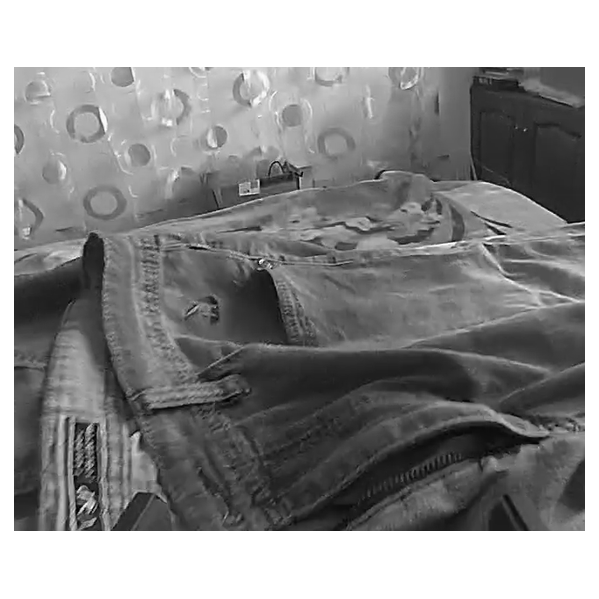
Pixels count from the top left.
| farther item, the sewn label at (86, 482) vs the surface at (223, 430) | The surface at (223, 430) |
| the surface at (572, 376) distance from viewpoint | 23.1 cm |
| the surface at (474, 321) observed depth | 30.7 cm |
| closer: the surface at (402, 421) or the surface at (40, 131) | The surface at (402, 421) |
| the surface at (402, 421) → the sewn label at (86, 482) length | 12.7 cm |
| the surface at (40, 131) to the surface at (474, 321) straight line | 184.5 cm |
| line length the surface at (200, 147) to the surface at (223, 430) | 185.2 cm |
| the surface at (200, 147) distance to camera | 194.2 cm |
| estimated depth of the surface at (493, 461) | 18.5 cm |
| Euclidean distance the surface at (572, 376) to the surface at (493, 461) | 7.8 cm |
